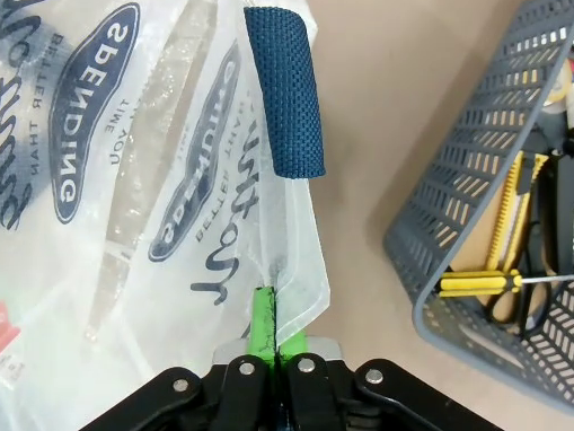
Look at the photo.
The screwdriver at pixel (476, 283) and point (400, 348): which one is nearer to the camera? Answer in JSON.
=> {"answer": "screwdriver at pixel (476, 283)"}
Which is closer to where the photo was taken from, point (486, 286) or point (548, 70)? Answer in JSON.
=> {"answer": "point (548, 70)"}
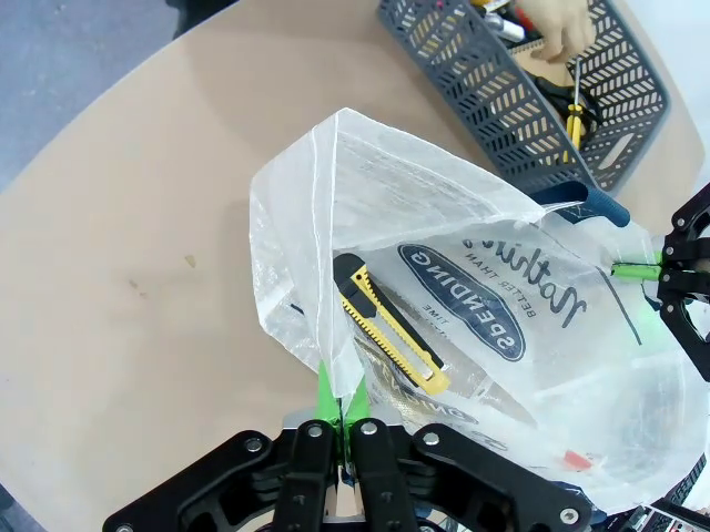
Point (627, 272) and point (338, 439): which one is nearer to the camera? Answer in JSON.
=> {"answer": "point (338, 439)"}
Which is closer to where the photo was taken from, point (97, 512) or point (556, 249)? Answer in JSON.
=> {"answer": "point (556, 249)"}
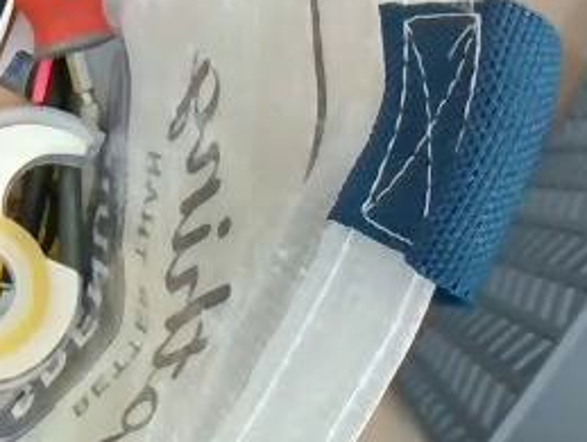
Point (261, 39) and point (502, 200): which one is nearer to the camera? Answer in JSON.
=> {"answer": "point (502, 200)"}
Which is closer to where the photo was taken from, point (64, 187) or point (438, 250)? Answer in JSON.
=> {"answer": "point (438, 250)"}
